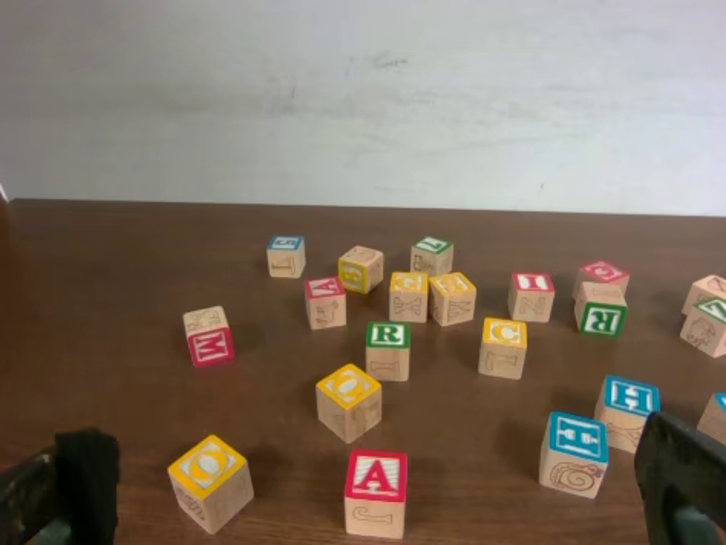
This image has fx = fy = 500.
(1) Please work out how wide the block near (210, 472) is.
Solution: About 3.8 centimeters
